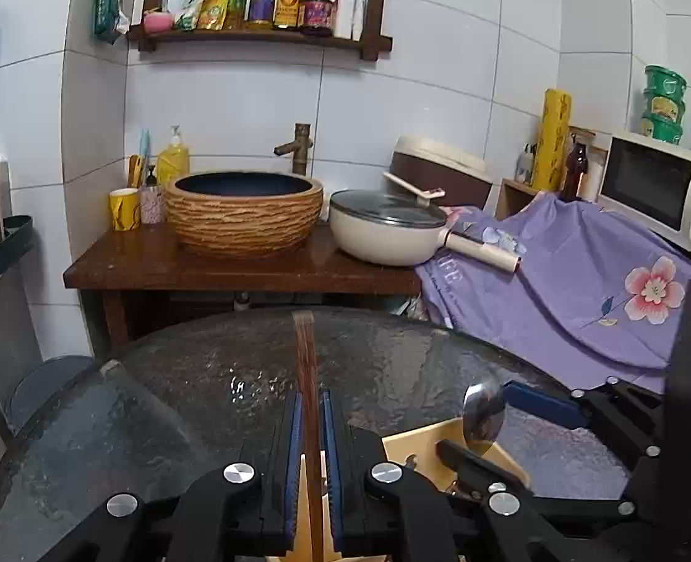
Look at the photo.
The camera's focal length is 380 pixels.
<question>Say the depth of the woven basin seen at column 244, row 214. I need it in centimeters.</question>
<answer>72.5 cm</answer>
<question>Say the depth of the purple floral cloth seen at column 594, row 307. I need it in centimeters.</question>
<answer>76.6 cm</answer>
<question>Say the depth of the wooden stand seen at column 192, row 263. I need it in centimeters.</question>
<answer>76.3 cm</answer>
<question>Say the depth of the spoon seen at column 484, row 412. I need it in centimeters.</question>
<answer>19.6 cm</answer>
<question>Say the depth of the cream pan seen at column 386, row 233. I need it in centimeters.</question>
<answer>78.9 cm</answer>
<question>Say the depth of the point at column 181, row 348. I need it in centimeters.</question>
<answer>49.5 cm</answer>
